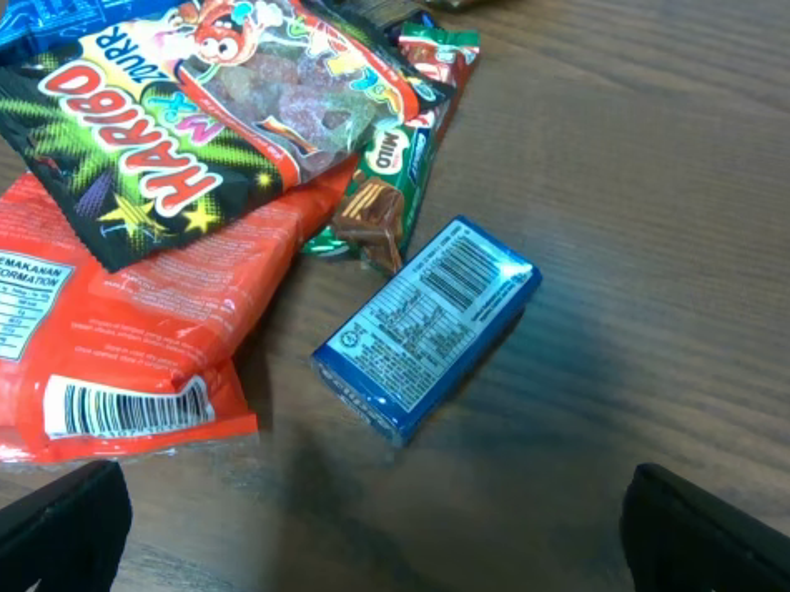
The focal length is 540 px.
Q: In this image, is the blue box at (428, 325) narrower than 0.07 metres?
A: Yep.
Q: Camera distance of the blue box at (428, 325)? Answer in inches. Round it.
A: About 7 inches.
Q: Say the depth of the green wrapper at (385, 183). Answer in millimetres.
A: About 205 millimetres.
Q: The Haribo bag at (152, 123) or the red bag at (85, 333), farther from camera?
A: The Haribo bag.
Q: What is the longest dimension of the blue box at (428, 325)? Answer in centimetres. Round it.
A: About 8 centimetres.
